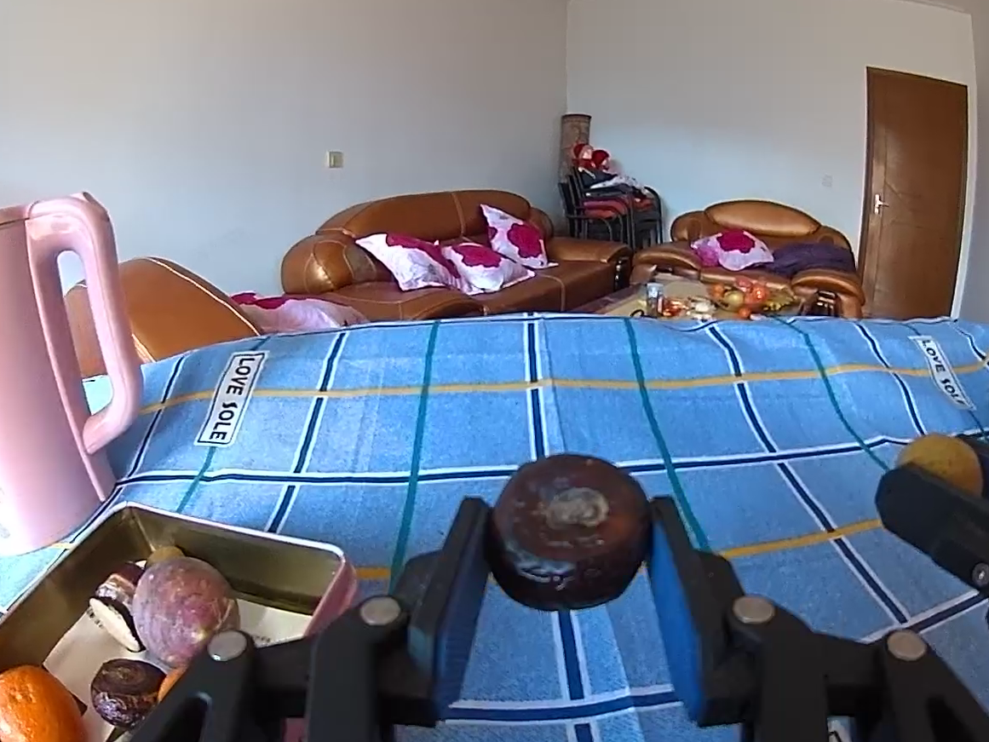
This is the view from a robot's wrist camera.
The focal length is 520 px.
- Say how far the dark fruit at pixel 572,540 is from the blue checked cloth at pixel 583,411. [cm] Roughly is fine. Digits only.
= 25
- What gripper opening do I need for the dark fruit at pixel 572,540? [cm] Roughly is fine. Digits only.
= 3
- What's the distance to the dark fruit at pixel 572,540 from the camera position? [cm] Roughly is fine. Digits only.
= 10
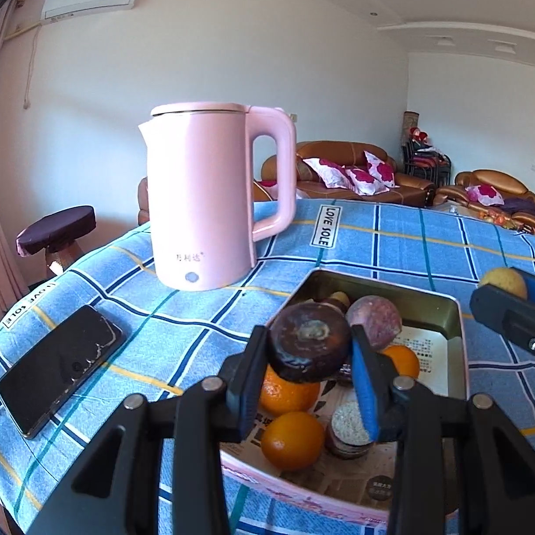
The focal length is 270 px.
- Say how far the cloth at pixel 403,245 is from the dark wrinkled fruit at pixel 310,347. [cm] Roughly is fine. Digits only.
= 32
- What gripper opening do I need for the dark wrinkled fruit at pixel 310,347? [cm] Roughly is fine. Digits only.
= 3
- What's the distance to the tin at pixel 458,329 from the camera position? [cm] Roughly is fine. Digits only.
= 20
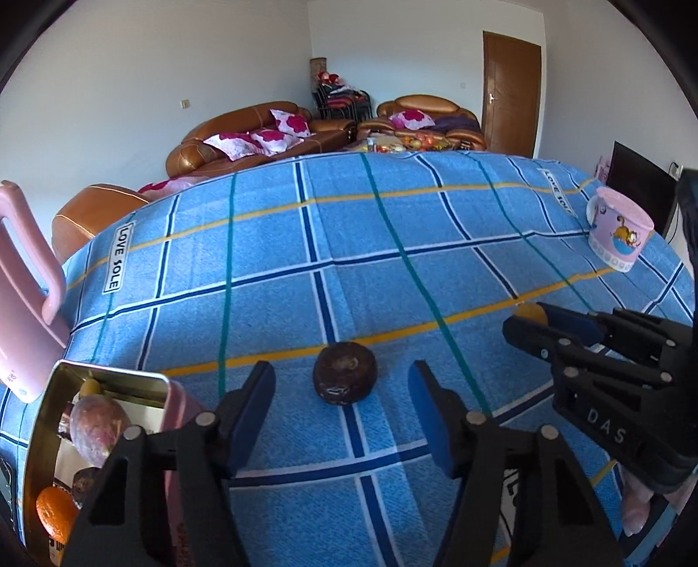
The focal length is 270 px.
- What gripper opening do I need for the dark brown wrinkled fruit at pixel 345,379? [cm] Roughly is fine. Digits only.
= 4
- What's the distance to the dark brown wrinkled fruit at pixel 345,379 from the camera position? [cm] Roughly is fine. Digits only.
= 14
